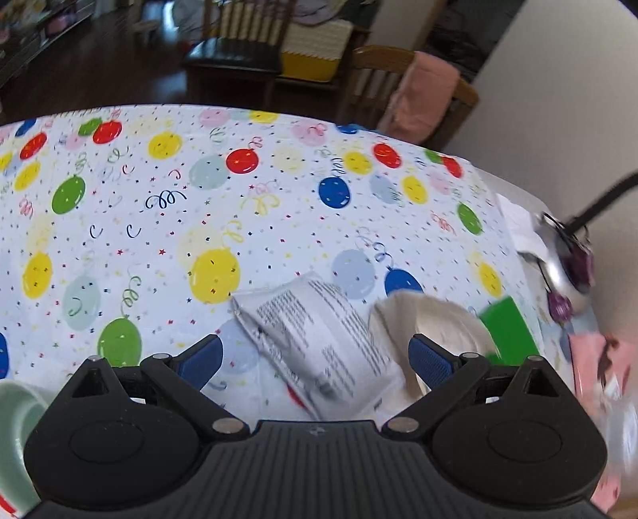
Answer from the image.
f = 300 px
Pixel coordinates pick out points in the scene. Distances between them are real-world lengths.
**Question:** how far pixel (199, 145) from pixel (212, 44)
Reply in plain English.
**Answer:** Best guess: 1.20 metres.

**Question:** So is pixel (199, 145) further from the camera than 0.2 metres, would you say?
**Answer:** yes

**Question:** how far away is pixel (281, 82) from the camera in this shot
Reply in plain English.
**Answer:** Somewhere near 1.46 metres.

